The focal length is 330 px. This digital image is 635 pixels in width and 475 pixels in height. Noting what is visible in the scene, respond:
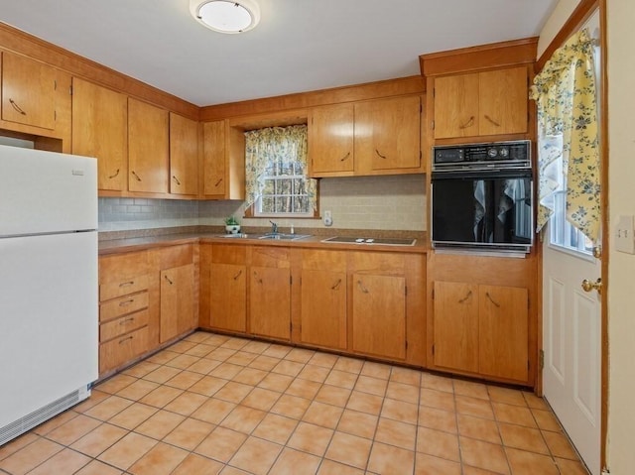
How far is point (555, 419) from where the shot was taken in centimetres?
194

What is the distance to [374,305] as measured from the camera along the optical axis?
8.74ft

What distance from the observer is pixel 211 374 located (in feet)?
8.20

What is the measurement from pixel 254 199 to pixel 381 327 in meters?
1.95

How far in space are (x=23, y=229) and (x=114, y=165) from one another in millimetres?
1062

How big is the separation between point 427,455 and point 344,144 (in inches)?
92.4

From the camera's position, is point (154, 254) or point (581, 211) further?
point (154, 254)

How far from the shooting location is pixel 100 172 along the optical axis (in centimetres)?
255

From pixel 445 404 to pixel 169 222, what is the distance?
3.16m

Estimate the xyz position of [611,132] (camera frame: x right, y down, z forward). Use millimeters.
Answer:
(1058, -378, 1199)

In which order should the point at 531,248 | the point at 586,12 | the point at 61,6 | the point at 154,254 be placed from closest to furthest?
the point at 586,12 → the point at 61,6 → the point at 531,248 → the point at 154,254

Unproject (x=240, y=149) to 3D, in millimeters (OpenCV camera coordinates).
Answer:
(-842, -967, 3650)

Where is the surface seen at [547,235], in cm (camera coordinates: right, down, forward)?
(142, -1, 206)

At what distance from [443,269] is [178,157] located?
2657 mm

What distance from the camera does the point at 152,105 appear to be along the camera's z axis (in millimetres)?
2986

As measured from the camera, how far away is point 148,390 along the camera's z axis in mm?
2273

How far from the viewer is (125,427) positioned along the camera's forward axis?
187 centimetres

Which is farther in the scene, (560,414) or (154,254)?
(154,254)

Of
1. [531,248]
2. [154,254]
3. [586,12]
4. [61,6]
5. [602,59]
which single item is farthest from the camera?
[154,254]

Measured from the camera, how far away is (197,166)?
358cm

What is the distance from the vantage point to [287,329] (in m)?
2.99

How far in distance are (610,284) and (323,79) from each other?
239cm

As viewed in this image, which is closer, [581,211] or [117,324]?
[581,211]
